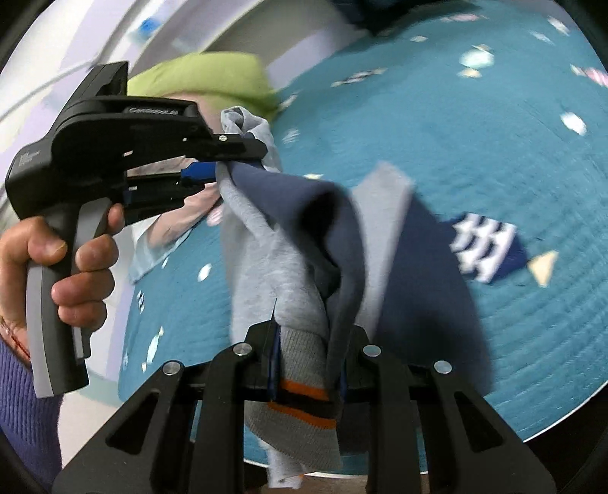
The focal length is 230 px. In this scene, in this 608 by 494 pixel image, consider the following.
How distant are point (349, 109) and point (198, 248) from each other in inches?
22.67

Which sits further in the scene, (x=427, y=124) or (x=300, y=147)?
(x=300, y=147)

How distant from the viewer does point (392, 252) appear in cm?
22.7

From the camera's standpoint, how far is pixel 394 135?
0.37m

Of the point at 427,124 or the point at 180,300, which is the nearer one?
the point at 427,124

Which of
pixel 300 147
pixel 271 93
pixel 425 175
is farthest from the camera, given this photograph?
pixel 271 93

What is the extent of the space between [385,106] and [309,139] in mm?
215

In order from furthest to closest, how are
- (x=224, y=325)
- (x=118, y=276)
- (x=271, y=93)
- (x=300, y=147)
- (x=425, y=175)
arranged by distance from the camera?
(x=118, y=276) → (x=271, y=93) → (x=300, y=147) → (x=224, y=325) → (x=425, y=175)

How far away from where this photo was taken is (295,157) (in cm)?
54.6

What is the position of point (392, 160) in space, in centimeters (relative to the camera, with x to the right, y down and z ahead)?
(16.3, -15.1, 34.5)

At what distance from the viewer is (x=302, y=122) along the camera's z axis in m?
0.63

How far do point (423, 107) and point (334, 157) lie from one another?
0.23 meters

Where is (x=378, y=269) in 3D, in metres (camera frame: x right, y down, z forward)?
(0.083, 0.020, 0.222)

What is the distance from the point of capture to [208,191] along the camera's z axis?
613 mm

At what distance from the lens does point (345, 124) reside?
1.585ft

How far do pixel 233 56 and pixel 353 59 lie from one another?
1.562 feet

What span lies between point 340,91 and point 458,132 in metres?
0.45

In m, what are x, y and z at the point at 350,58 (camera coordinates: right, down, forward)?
(0.230, -0.811, 0.711)

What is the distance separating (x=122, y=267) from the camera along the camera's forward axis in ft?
2.96

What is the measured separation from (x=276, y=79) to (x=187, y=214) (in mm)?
793

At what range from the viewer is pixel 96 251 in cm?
11.0

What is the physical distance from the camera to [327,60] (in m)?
0.83

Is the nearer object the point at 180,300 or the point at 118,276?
the point at 180,300
